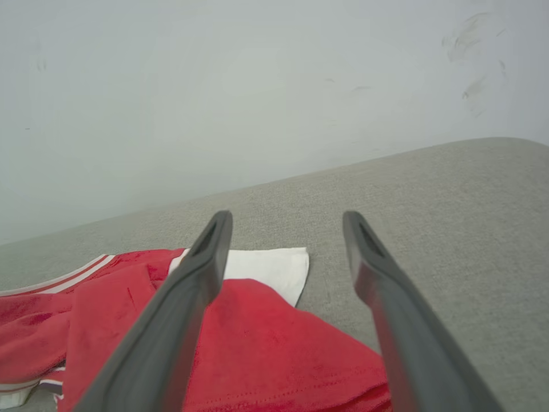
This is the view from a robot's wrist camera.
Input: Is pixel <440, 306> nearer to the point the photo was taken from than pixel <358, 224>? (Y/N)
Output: N
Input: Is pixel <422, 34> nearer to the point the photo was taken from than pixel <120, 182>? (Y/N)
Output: Y
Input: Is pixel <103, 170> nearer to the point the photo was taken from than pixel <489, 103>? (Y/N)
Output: N
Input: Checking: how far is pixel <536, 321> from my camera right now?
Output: 0.160 meters
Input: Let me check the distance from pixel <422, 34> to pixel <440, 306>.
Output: 0.466 meters
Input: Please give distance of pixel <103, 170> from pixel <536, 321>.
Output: 0.689 meters
